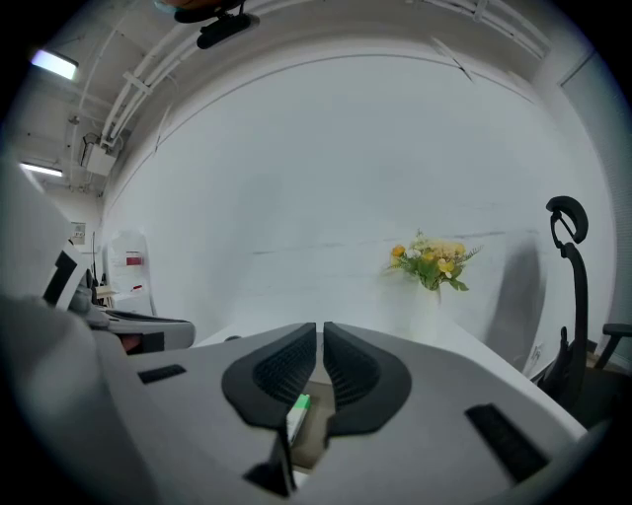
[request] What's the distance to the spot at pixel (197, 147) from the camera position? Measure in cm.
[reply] around 62.8 cm
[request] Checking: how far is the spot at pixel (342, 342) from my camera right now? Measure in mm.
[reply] around 81 mm
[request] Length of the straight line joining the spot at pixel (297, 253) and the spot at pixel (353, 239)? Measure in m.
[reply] around 0.187 m
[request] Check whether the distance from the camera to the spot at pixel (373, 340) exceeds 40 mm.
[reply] yes
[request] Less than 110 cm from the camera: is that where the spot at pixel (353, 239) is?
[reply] yes
